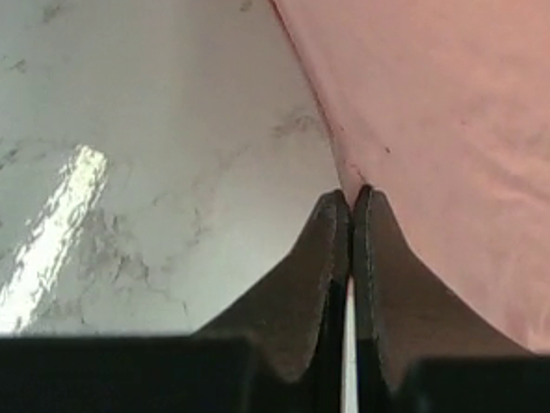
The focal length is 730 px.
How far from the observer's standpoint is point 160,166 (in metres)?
0.274

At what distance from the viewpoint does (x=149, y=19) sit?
0.258 meters

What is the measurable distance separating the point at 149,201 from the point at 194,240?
0.025 m

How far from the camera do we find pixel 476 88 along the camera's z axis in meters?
0.333

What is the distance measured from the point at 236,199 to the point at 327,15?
0.270 feet

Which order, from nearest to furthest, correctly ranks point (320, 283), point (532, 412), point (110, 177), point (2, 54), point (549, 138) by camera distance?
point (532, 412)
point (320, 283)
point (2, 54)
point (110, 177)
point (549, 138)

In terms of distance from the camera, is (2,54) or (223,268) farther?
(223,268)

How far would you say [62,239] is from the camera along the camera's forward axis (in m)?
0.264

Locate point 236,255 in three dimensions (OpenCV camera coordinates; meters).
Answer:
(-0.015, 0.019, 0.300)

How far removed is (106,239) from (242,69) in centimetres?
8.0

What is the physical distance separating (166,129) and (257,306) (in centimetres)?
18.8

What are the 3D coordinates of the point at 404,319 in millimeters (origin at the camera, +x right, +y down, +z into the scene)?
(15, 13, 85)

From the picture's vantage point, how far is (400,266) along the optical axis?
102 millimetres

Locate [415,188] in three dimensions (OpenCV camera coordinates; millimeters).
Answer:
(63, -8, 324)

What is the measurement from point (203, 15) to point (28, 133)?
7.3 cm

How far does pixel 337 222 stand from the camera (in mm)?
123

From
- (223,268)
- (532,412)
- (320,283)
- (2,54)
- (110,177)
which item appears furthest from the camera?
(223,268)

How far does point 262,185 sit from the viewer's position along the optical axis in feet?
0.976

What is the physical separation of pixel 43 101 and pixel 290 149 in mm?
98

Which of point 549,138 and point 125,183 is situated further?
point 549,138

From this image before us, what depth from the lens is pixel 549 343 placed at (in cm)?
38.9

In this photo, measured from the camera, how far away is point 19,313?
263 mm
